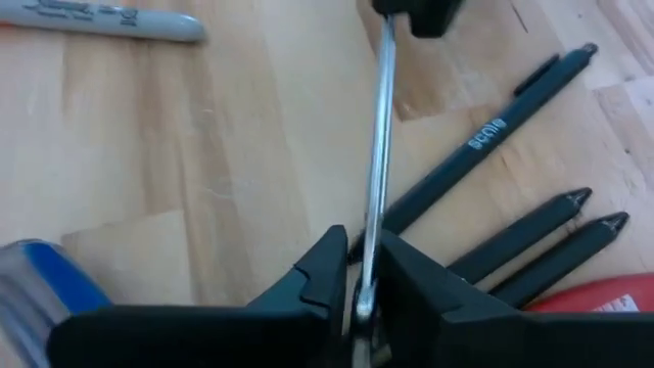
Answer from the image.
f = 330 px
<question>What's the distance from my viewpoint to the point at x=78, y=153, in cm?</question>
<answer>13.2 cm</answer>
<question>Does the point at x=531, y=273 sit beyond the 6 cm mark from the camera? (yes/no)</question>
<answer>Yes</answer>
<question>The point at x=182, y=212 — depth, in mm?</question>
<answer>124 mm</answer>
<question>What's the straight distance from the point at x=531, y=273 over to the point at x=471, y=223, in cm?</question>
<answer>2.6 cm</answer>
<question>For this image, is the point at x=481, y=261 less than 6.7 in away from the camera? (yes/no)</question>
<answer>Yes</answer>
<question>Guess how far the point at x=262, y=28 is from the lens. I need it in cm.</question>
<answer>15.6 cm</answer>
